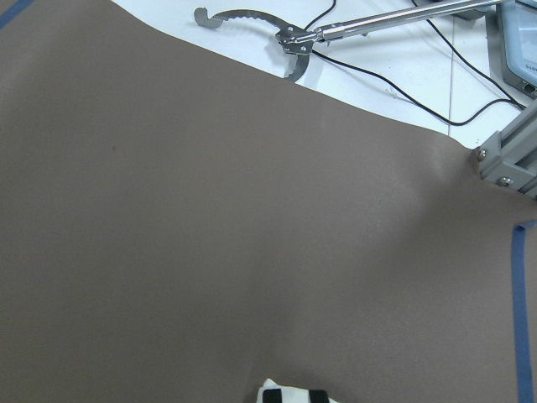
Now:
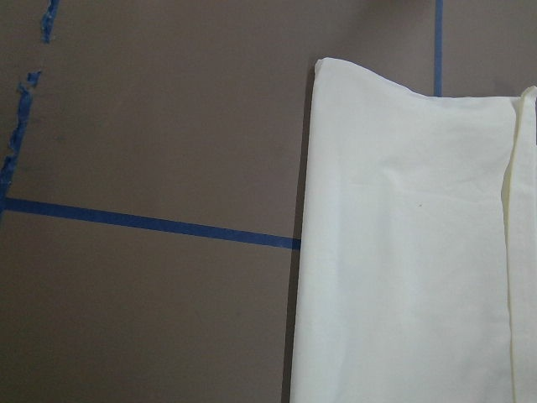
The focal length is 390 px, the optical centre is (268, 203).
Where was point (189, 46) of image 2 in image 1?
[7, 320]
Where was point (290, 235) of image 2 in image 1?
out of view
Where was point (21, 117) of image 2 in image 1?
out of view
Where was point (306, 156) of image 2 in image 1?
out of view
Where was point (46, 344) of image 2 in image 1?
out of view
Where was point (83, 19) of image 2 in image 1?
out of view
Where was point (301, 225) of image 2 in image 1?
out of view
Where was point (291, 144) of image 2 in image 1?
out of view
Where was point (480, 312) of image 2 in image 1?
out of view
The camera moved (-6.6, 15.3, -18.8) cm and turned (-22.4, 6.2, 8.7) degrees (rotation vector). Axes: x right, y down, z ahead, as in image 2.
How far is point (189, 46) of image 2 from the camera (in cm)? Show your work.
Match in image 1: (7, 320)
Lens distortion: small
Without the rotation = (7, 320) rotated by (22.4, -6.2, -8.7) degrees = (-31, 209)
Parallax in x = -31 - 189 = -220 px
Pixels from centre = -31 - 268 = -299 px
Depth = (focal length * move right - pixels from centre * move ahead) / parallax = (390 * (-6.6) - (-299) * (-18.8)) / (-220) = (-2574 - 5621.2) / (-220) = -8195.2 / (-220) = 37.3 cm
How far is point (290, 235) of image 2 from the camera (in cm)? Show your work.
Match in image 1: out of view, so can't triangulate
Depth ~ 36.3 cm
